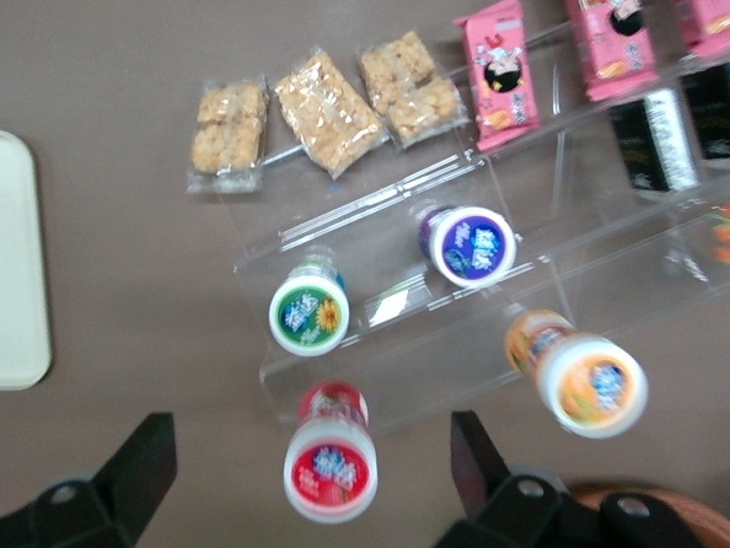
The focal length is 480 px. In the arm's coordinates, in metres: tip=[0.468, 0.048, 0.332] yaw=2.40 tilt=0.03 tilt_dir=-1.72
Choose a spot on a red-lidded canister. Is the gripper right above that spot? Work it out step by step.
Red-lidded canister: at (332, 465)
Spot straight below the gripper: (337, 304)
Gap right in the image: about -0.003 m
Gap up in the image: about -0.083 m
Image right, in the arm's axes = (cos(yaw), sin(yaw)) = (cos(2.40), sin(2.40)) = (-0.737, 0.675)
Image up, in the arm's axes = (-sin(yaw), cos(yaw)) = (-0.675, -0.737)
Move = gap right * image right + gap up * image up = -0.003 * (-0.737, 0.675) + (-0.083) * (-0.675, -0.737) = (0.058, 0.059) m
New position = tip + move = (0.468, 0.048) + (0.058, 0.059) = (0.526, 0.107) m
Length of the move = sqrt(0.058^2 + 0.059^2) = 0.083 m
Lined up (within 0.02 m)? 0.083 >= 0.02, so no
